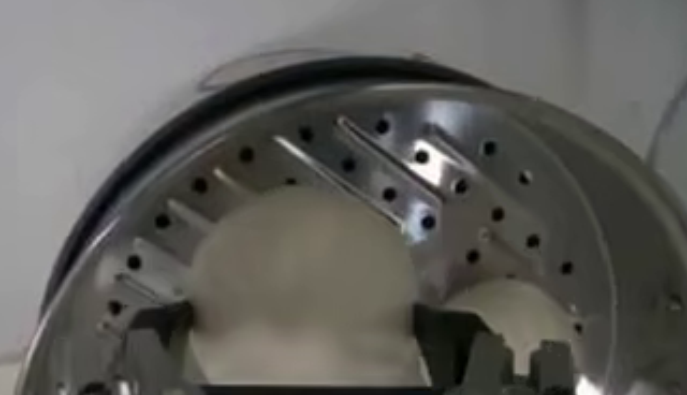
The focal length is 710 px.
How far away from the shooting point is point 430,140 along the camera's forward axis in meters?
0.334

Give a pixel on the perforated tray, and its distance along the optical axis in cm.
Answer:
(531, 220), 35.9 cm

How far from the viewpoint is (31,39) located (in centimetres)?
41.1

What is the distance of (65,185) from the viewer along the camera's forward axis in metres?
0.437

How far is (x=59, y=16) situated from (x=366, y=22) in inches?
7.69

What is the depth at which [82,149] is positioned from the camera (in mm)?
434

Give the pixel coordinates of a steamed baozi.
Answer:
[305, 286]

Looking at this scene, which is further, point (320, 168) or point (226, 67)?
point (226, 67)

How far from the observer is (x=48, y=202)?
0.436 meters

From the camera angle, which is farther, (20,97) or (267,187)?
(20,97)

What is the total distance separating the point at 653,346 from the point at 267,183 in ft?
0.655

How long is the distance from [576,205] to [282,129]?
0.494 ft

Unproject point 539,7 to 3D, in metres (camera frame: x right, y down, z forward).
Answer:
(0.134, -0.131, 0.498)

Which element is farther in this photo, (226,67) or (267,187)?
(226,67)

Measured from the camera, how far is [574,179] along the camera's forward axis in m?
0.352

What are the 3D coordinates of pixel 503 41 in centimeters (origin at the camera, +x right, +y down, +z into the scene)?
(10.8, -10.7, 49.5)

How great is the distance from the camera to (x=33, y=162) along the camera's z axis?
16.85 inches

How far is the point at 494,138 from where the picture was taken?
0.341 meters

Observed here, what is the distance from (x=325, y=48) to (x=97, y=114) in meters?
0.153
